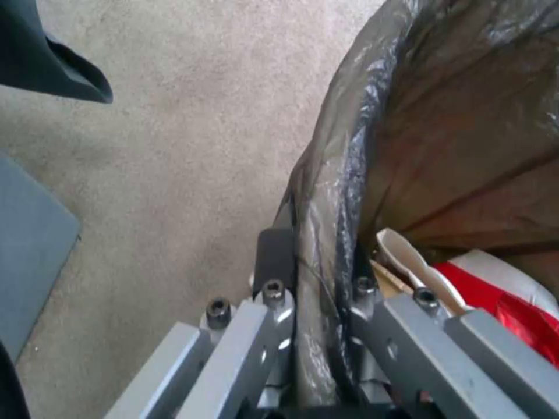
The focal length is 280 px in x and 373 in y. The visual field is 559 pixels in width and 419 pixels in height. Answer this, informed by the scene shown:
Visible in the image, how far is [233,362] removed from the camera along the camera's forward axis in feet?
0.252

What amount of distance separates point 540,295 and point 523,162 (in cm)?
7.2

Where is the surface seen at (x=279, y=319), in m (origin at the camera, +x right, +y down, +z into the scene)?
(0.000, 0.028, 0.098)

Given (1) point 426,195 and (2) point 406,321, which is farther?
(1) point 426,195

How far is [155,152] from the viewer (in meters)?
0.418

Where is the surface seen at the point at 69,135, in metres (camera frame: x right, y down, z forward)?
(-0.305, -0.084, 0.411)

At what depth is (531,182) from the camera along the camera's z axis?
0.192 m

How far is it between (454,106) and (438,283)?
0.090 metres

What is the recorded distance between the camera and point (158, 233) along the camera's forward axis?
387 mm

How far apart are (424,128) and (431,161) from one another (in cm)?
2.4

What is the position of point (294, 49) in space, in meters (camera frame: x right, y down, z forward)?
(0.027, -0.211, 0.494)

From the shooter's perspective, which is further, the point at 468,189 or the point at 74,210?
the point at 74,210

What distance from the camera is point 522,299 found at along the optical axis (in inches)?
7.68

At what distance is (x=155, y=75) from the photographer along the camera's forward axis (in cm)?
45.4

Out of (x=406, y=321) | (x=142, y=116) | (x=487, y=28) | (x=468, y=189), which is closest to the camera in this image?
(x=406, y=321)

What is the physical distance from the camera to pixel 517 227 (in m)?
0.207

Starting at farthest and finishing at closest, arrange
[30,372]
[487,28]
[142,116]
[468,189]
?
1. [142,116]
2. [30,372]
3. [468,189]
4. [487,28]

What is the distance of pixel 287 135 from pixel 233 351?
388 millimetres

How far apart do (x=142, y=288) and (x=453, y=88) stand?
0.367 metres

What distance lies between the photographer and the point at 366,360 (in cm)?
9.7

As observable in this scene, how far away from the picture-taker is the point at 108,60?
0.454m

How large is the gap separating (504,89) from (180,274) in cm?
35.7

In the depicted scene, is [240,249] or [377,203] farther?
[240,249]
